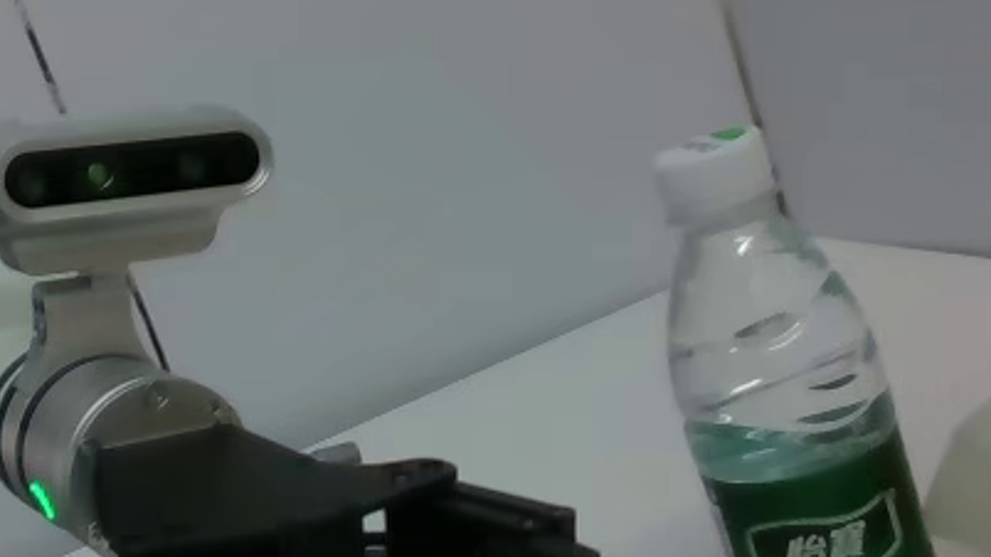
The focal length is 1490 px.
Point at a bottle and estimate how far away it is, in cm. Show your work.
Pixel: (777, 373)
Edges: (691, 452), (890, 397)
Size in pixels = √((890 − 691)² + (452 − 397)²) = 206 px
Actual size ≈ 5.8 cm
Depth = focal length × actual size ÷ size in pixels = 1490 × 5.8 ÷ 206 = 42.0 cm
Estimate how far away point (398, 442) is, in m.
0.88
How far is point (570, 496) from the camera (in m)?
0.71
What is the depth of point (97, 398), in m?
0.47
